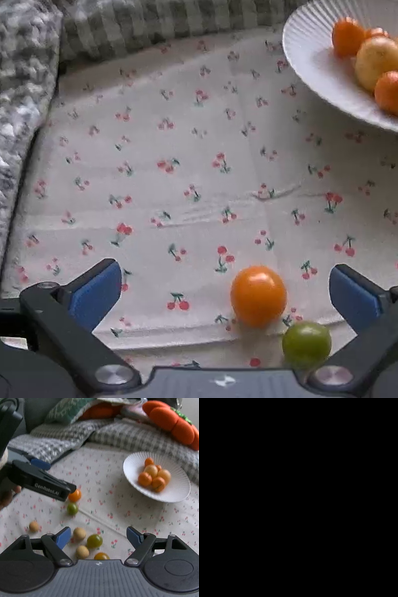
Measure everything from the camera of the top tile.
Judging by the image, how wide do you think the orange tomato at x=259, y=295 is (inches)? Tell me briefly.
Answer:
About 1.3 inches across.
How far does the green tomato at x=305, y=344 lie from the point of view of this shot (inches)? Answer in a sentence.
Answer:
The camera is 7.3 inches from the green tomato at x=305, y=344.
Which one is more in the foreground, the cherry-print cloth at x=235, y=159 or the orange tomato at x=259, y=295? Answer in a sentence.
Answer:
The orange tomato is nearer.
